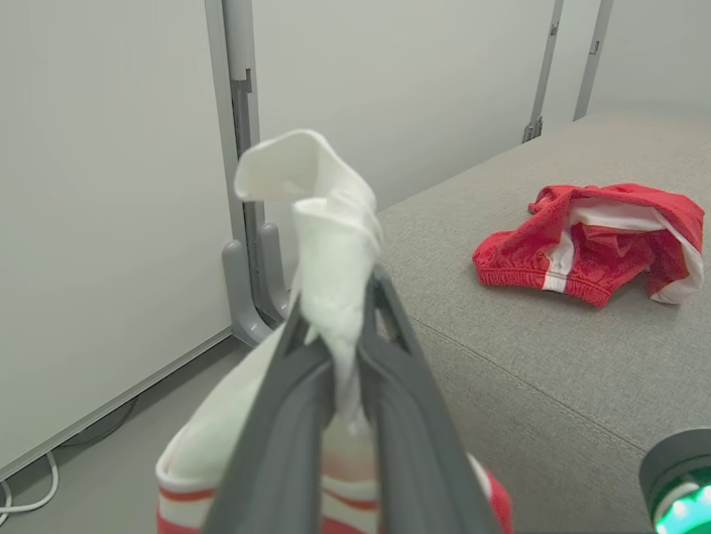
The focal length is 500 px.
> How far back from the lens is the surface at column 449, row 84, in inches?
The depth is 43.3 in.
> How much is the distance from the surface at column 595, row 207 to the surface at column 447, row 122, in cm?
approx 77.9 cm
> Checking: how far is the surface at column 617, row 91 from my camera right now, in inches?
It's 52.1 in away.
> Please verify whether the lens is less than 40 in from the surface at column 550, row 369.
Yes
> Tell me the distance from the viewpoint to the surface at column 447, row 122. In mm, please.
Roughly 1160 mm.
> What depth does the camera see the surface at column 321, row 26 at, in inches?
The depth is 30.3 in.
